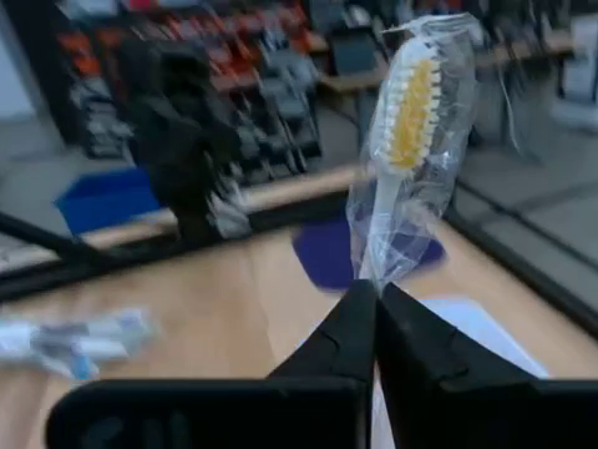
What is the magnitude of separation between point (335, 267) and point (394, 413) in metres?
0.464

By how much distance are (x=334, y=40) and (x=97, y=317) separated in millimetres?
1861

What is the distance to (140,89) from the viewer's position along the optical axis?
1.449 feet

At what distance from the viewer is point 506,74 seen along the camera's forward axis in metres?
2.600

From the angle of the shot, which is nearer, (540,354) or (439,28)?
(439,28)

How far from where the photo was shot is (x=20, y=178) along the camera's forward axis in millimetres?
3574

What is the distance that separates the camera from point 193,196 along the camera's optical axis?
0.605m

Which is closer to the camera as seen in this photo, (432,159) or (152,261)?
(432,159)

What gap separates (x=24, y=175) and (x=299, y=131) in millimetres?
2757

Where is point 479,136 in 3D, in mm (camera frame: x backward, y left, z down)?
(-2965, -1379, -672)

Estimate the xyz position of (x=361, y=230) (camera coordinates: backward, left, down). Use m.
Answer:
(-0.099, -0.016, 0.001)

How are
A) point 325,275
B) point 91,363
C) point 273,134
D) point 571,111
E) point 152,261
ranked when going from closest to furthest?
point 91,363, point 325,275, point 152,261, point 273,134, point 571,111

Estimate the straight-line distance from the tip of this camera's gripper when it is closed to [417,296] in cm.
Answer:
38.6

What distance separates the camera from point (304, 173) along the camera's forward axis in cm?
232.3

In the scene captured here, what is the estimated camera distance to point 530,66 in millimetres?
2647

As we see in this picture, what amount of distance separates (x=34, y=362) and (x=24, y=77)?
511.2cm

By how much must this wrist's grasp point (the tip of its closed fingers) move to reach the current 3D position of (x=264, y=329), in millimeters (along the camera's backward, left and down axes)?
(-355, 57, 101)

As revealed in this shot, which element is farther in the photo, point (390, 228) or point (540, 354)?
point (540, 354)

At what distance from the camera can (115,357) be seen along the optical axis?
457 mm

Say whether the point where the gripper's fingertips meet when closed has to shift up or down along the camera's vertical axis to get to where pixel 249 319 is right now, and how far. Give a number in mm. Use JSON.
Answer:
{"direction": "down", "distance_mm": 94}

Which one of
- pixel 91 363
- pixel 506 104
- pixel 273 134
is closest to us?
pixel 91 363

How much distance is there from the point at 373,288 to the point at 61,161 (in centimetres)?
435.9

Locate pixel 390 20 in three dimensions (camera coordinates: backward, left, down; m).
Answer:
(-2.654, -0.620, -1.372)

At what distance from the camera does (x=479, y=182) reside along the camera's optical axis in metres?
2.515

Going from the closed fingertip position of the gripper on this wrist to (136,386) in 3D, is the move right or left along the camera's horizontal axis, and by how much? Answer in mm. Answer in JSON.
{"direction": "left", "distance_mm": 33}

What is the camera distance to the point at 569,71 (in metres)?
2.979

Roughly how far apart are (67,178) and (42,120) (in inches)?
74.35
